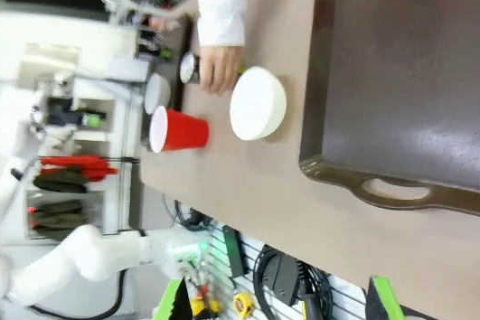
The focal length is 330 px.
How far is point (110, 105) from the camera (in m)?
3.646
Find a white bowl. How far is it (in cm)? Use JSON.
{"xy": [258, 98], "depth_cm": 47.7}
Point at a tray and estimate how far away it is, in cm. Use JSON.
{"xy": [417, 92], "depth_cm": 32.4}
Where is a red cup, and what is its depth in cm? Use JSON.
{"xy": [174, 131], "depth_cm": 63.8}
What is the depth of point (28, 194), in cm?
322.5
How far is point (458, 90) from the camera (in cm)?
28.6
